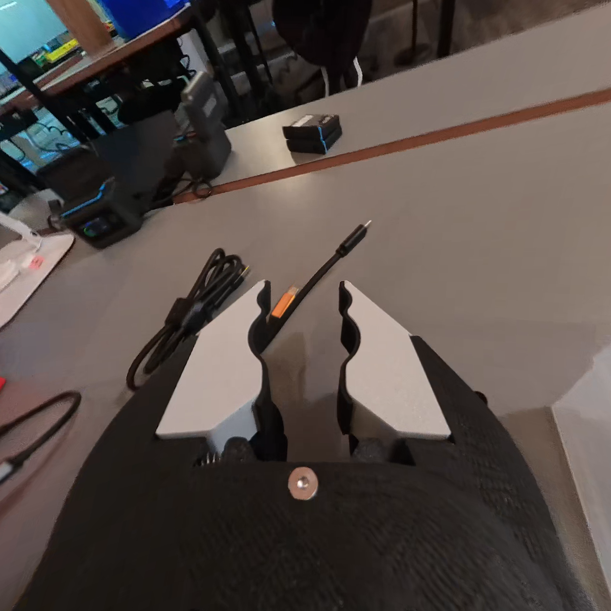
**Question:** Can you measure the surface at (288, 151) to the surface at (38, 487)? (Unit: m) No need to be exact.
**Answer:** 0.39 metres

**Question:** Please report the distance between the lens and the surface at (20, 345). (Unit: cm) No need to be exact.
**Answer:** 29 centimetres

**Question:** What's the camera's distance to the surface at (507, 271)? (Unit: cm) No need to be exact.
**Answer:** 16 centimetres

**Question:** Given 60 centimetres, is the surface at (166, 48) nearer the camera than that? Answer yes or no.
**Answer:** No

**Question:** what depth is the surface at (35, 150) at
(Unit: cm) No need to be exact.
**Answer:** 274 centimetres

